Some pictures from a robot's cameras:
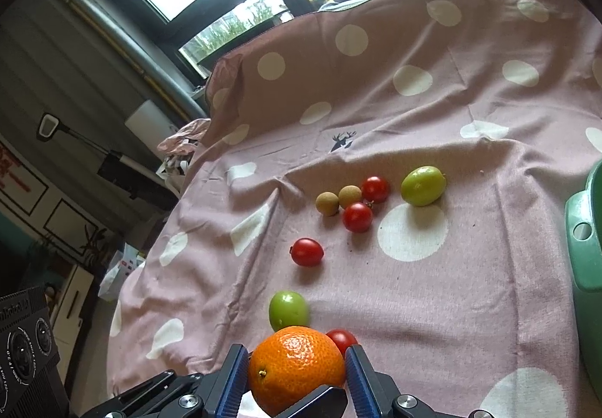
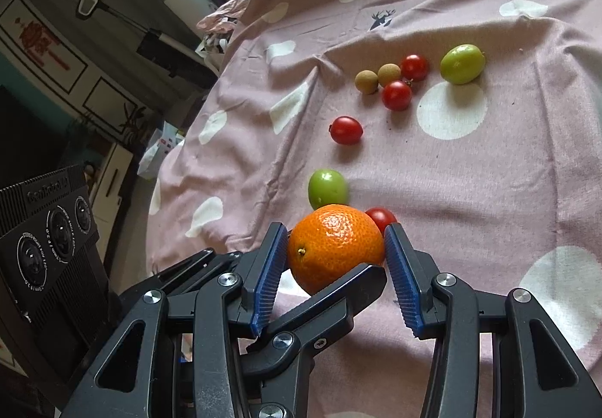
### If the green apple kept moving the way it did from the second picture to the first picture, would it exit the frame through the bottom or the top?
the bottom

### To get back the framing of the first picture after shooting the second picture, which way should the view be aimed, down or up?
up

